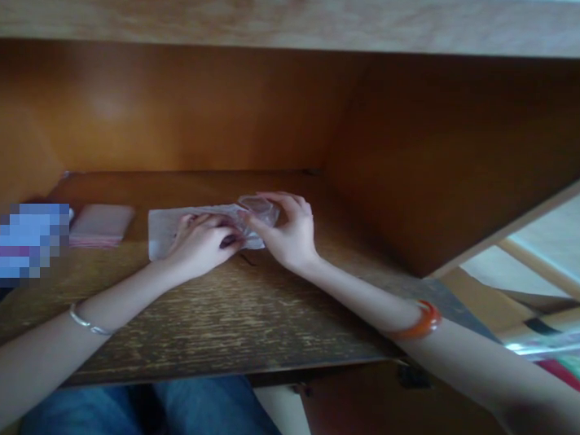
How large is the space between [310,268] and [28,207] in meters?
0.38

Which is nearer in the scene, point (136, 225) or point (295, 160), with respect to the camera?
point (136, 225)

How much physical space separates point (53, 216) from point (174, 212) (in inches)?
7.18

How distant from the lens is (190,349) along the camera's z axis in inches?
10.21

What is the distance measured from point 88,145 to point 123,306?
1.273ft

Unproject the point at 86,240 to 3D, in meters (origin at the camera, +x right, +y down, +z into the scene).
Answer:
(-0.279, 0.046, 0.308)

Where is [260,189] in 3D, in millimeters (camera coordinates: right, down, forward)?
(-58, -75, 513)

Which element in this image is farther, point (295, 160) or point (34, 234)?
point (295, 160)

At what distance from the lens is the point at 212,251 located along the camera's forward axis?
1.047ft

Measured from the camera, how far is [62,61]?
27.4 centimetres

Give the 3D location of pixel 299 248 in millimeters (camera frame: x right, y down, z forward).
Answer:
(8, 46, 314)

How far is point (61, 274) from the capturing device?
0.885 ft

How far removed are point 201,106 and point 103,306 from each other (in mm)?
428

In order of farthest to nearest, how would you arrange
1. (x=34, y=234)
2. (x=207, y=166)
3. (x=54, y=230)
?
(x=207, y=166) → (x=54, y=230) → (x=34, y=234)

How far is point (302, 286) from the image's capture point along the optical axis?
0.36 meters

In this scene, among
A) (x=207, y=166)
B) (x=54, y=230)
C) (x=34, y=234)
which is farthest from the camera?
(x=207, y=166)

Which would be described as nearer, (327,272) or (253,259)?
(327,272)

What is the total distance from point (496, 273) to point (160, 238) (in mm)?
577

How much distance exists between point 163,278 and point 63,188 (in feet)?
1.16

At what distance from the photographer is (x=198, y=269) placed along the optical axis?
0.30 meters

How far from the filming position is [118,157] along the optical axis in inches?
17.22

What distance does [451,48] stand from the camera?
130 millimetres

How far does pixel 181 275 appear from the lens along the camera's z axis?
29.0cm
